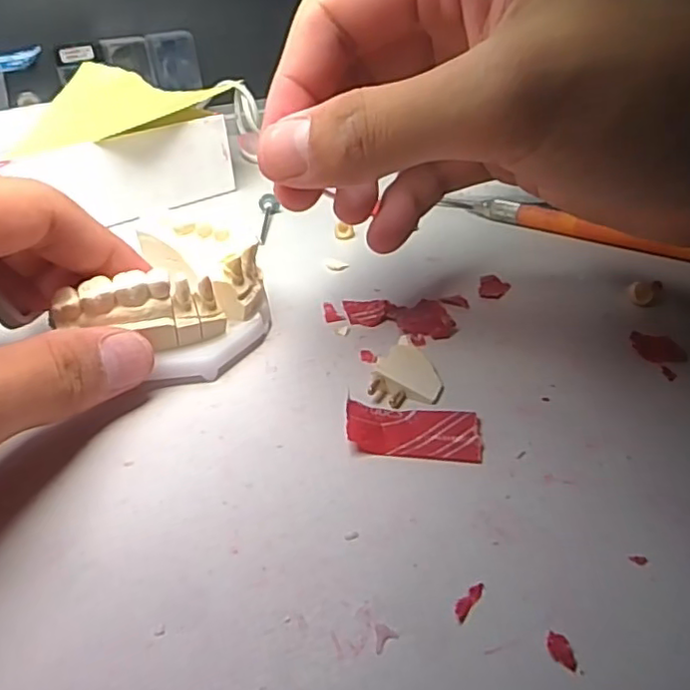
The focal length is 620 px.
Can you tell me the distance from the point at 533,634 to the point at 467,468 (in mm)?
43

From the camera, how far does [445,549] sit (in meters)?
0.128

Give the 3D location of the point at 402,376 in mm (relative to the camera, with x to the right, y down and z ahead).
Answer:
(16, 9, 173)

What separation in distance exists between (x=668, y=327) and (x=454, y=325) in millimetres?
67

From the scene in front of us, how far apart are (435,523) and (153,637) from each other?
6.1cm

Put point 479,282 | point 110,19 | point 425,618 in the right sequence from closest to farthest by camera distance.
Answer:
point 425,618 → point 479,282 → point 110,19

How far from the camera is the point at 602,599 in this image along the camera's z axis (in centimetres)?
11.7

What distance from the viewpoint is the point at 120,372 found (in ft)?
0.548

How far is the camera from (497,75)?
127 mm

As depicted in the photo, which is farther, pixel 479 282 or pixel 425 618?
pixel 479 282

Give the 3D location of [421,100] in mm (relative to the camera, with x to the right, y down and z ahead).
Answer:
(17, -54, 136)

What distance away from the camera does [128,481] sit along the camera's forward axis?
0.151 meters

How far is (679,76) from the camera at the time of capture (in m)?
0.122

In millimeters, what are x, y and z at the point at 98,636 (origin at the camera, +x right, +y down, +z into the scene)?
(-46, 55, 116)

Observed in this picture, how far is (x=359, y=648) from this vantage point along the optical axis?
4.38 inches

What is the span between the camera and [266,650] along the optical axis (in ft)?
0.369

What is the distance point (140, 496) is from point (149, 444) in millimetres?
19

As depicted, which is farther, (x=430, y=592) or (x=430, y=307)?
(x=430, y=307)

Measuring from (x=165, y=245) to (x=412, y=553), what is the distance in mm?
137

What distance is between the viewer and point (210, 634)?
0.116 metres

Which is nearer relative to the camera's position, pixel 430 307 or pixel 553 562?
pixel 553 562

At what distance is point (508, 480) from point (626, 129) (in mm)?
80

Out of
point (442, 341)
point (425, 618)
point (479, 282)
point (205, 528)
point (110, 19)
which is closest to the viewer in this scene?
point (425, 618)
